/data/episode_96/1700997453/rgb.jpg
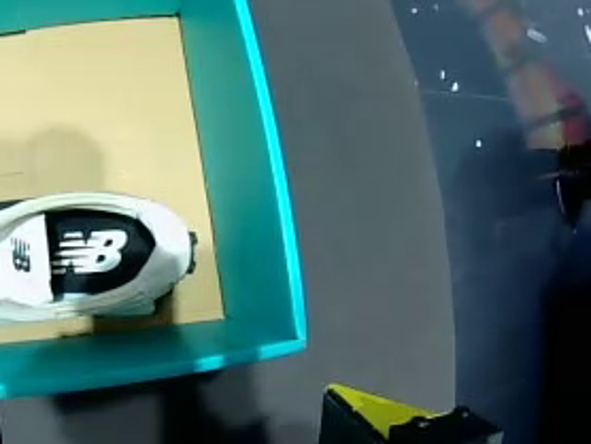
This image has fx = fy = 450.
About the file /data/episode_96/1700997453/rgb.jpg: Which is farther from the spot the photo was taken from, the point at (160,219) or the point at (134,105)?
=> the point at (134,105)
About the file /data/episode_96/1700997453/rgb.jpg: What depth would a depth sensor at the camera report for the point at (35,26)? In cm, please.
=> around 32.4 cm
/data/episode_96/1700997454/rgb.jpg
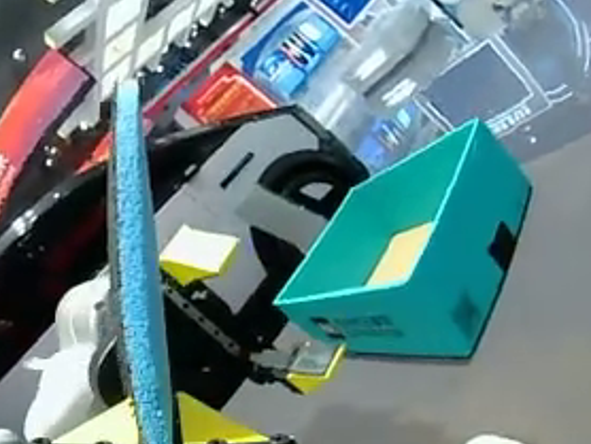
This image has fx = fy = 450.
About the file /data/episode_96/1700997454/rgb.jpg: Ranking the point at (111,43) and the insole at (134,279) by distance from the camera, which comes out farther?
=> the point at (111,43)
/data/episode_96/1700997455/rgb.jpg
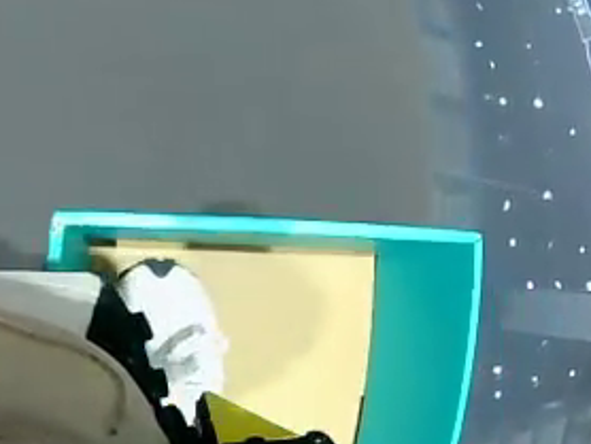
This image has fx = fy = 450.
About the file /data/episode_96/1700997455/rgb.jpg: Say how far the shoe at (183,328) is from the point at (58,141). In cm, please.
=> around 19.8 cm
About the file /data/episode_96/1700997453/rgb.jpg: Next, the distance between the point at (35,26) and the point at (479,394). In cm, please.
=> around 65.0 cm
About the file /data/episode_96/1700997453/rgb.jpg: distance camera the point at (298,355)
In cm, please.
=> around 41.3 cm
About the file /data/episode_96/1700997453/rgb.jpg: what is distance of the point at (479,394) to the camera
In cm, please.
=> around 53.0 cm
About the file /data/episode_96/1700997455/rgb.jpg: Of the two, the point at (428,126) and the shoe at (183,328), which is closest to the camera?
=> the shoe at (183,328)
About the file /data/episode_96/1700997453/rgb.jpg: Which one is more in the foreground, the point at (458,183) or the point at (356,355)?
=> the point at (356,355)
